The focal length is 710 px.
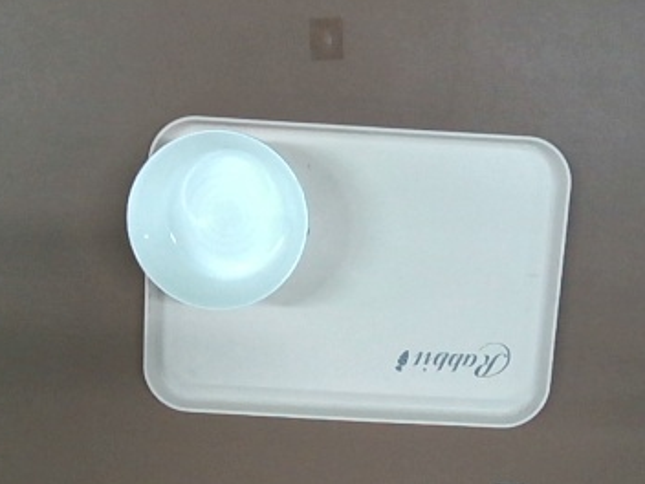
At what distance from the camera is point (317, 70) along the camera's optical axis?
0.510 m

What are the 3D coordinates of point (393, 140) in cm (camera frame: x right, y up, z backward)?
(5.1, 7.4, -51.6)

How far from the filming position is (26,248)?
1.733 ft

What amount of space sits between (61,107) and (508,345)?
375 millimetres

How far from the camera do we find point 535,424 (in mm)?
548

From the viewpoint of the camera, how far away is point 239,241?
0.510 meters

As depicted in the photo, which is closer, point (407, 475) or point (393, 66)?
point (393, 66)

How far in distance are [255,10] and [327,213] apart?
15.4 centimetres

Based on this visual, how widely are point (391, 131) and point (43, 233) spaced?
0.267 metres

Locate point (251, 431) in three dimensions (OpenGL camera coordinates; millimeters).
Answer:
(-54, -146, -549)

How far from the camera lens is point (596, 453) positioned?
1.811 feet

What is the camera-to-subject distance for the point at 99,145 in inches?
20.37

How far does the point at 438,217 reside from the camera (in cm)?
52.4

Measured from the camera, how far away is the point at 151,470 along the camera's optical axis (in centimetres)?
55.3

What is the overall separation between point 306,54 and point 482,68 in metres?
0.127

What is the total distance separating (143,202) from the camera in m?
0.476

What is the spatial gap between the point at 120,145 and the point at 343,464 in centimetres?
29.5

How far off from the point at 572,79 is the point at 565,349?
0.202 m

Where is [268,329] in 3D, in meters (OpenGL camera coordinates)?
(-0.040, -0.065, -0.536)

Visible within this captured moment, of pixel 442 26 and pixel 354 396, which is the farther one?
pixel 354 396

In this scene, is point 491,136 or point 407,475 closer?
point 491,136
